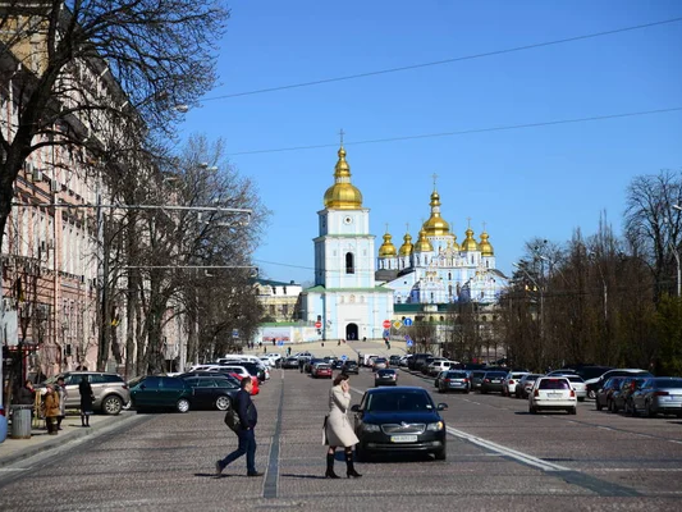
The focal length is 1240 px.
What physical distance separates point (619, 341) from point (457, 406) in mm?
20986

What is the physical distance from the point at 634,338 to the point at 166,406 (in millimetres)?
28471

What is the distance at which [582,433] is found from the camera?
30354 millimetres

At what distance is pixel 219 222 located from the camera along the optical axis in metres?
69.1

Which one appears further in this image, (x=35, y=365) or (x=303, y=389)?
(x=303, y=389)

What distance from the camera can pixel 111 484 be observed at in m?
19.5

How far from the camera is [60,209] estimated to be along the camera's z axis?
56.0 meters

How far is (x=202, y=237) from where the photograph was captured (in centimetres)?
6653

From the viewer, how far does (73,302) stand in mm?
58434

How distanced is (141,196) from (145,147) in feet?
82.7

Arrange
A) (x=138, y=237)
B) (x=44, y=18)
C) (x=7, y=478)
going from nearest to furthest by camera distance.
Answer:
(x=7, y=478) < (x=44, y=18) < (x=138, y=237)

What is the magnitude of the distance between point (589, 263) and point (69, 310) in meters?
32.8

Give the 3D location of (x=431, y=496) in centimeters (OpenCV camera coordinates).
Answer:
(121, 320, 1652)

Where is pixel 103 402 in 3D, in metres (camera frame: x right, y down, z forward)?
(-8.37, 5.15, 43.73)

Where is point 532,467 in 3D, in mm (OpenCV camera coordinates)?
(3152, 3478, 20339)

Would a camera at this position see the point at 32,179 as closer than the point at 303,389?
Yes

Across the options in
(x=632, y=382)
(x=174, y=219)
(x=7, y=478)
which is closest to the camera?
(x=7, y=478)

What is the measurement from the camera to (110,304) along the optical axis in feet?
169

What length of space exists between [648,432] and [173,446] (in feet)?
38.6

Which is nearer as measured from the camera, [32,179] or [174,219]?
[32,179]

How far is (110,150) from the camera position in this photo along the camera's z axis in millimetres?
27140

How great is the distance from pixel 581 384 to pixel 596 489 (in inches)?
1629

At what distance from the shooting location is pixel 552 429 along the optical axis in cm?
3231
